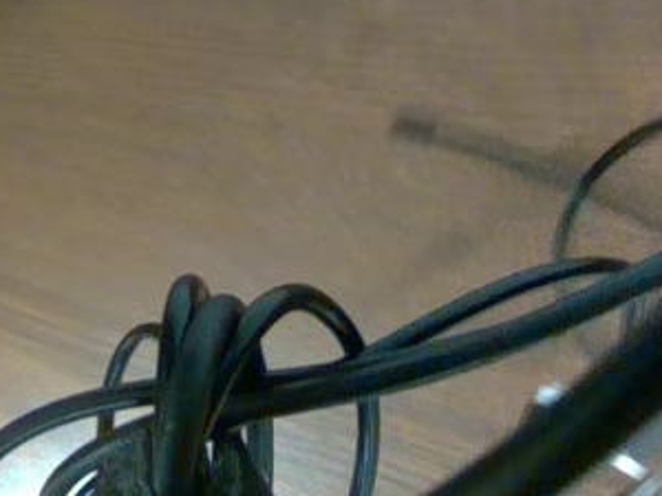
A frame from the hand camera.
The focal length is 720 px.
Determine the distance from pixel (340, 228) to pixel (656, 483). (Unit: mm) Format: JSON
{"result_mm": 152}
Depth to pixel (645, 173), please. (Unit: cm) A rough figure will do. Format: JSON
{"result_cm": 29}
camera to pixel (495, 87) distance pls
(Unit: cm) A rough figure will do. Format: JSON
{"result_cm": 31}
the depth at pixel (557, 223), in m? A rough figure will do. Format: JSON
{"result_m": 0.30}
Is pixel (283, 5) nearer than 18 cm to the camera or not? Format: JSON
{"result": false}
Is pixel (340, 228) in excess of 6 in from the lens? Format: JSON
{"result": true}
